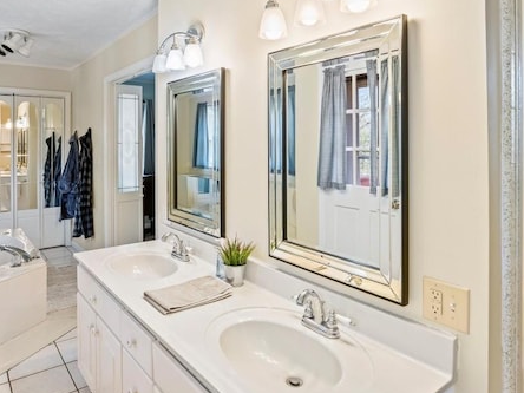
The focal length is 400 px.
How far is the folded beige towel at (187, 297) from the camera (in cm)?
155.7
